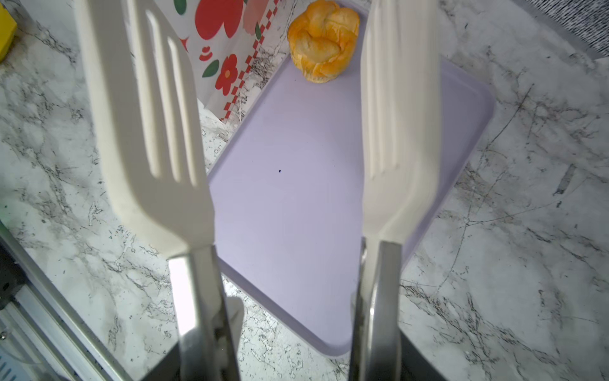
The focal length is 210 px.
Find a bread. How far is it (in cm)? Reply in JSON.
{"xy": [324, 30], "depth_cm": 25.5}
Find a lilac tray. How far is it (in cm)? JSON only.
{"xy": [286, 176], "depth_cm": 29.0}
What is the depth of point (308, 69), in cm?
26.9
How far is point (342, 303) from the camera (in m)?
0.271
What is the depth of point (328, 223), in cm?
28.1
